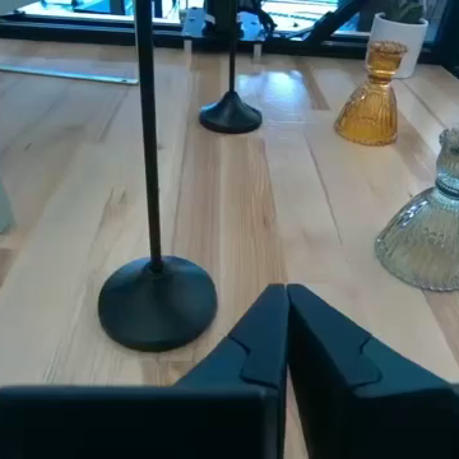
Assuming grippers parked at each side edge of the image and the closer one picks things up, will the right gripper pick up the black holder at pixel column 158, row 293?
no
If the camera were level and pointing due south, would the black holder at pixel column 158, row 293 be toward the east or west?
east
